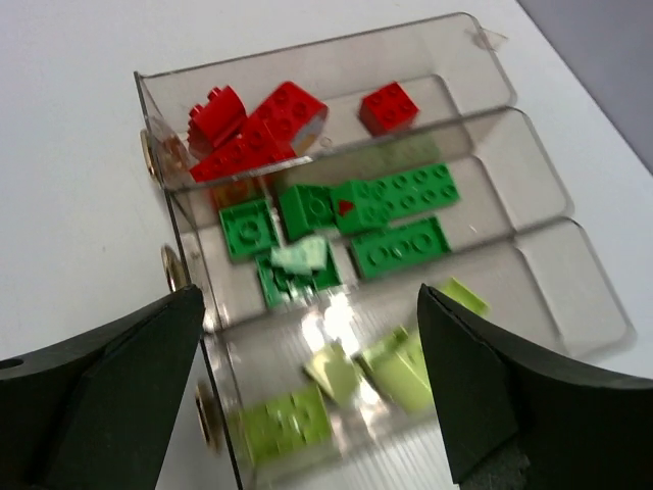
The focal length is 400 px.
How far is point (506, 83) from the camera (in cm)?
25.6
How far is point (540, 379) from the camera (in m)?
0.068
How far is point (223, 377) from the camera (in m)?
0.220
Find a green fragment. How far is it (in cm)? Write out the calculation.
Pixel: (386, 250)
Endpoints: (355, 260), (443, 233)
Size in pixels = √((443 − 355)² + (260 − 233)²) = 92 px
Real size ≈ 6.5 cm
Depth = focal length × real size ÷ size in pixels = 400 × 6.5 ÷ 92 = 28.3 cm
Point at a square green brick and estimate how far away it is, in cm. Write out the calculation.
Pixel: (250, 234)
Endpoints: (224, 236), (273, 222)
Size in pixels = √((273 − 224)² + (236 − 222)²) = 51 px
Real size ≈ 3.2 cm
Depth = focal length × real size ÷ size in pixels = 400 × 3.2 ÷ 51 = 25.1 cm
